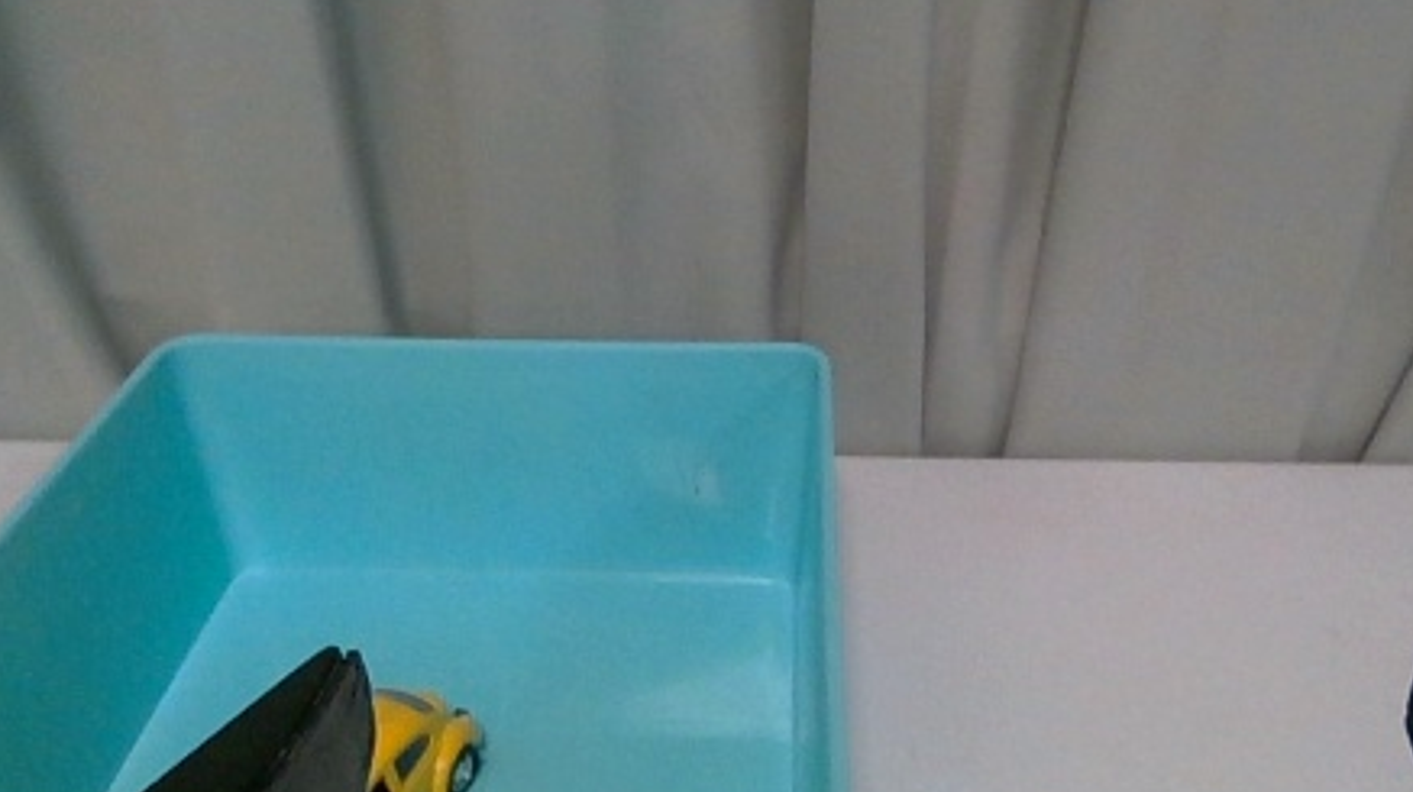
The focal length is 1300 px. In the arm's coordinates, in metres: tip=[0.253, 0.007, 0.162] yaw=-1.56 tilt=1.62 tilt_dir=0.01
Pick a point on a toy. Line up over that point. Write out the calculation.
Toy: pixel (428, 741)
Going straight down, the gripper lands: below the picture
Gap right in the picture: about -0.101 m
Gap up in the picture: about 0.209 m
Picture right, in the arm's axes = (cos(yaw), sin(yaw)) = (cos(-1.56), sin(-1.56)) = (0.011, -1.000)
Picture up, in the arm's axes = (-sin(yaw), cos(yaw)) = (1.000, 0.011)
Move = gap right * picture right + gap up * picture up = -0.101 * (0.011, -1.000) + 0.209 * (1.000, 0.011) = (0.208, 0.103) m
Target = tip + move = (0.253, 0.007) + (0.208, 0.103) = (0.461, 0.110) m
Length of the move = sqrt(0.208^2 + 0.103^2) = 0.232 m
Lined up before moving (within 0.02 m)? 0.232 >= 0.02, so no
